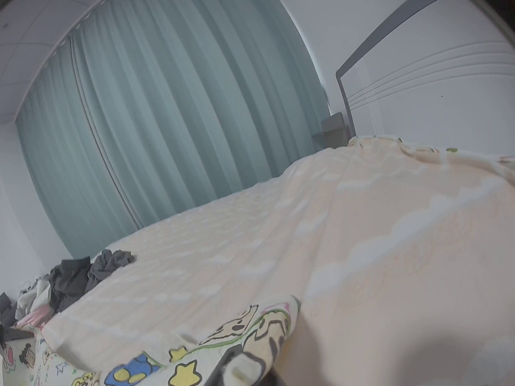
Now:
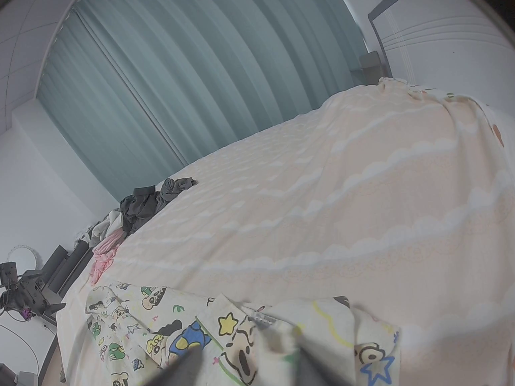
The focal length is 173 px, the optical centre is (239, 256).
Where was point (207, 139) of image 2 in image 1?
[165, 201]
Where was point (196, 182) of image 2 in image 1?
[134, 258]
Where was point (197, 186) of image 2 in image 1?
[135, 264]
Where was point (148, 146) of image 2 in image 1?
[105, 202]
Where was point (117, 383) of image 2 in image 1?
out of view
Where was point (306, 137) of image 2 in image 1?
[263, 216]
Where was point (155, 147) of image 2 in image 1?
[111, 204]
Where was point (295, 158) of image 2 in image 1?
[243, 259]
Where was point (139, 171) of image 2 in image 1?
[94, 226]
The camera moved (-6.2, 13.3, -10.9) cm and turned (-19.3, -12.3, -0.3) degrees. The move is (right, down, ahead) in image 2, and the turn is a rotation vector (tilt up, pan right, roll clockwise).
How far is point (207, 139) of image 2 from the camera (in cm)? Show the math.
Same point in image 1: (165, 201)
Lens distortion: too large to triangulate
Depth ≈ 131.1 cm
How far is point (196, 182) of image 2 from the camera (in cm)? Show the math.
Same point in image 1: (134, 258)
Lens distortion: too large to triangulate
Depth ≈ 72.0 cm
